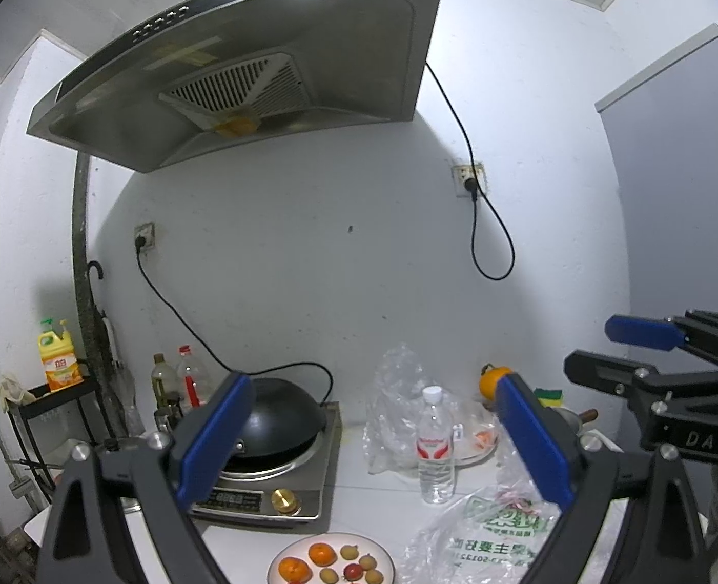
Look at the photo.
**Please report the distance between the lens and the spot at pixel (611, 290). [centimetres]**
~76.4 cm

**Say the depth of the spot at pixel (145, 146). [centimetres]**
~68.3 cm

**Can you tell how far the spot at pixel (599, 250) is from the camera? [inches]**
~29.9 in

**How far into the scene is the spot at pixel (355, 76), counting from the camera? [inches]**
~22.5 in

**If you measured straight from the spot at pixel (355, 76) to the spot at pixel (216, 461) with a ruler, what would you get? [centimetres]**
~72.1 cm

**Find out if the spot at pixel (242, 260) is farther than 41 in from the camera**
no

